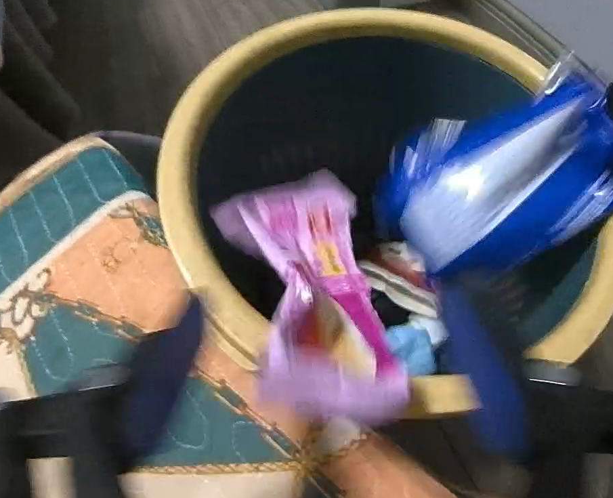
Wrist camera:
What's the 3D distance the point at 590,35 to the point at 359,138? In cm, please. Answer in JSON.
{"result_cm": 49.6}
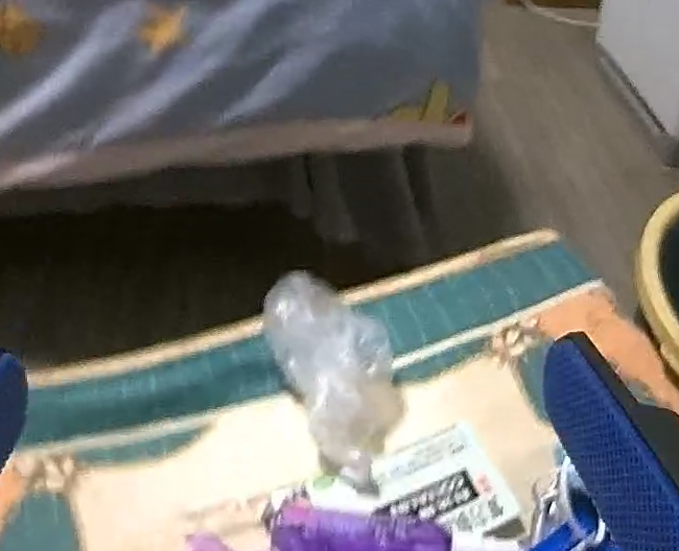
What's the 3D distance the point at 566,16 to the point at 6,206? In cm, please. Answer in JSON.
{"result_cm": 130.3}
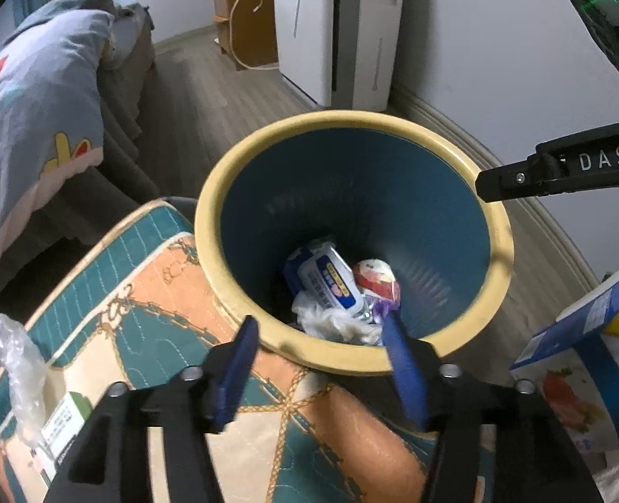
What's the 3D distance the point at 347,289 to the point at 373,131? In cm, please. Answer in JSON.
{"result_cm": 20.3}
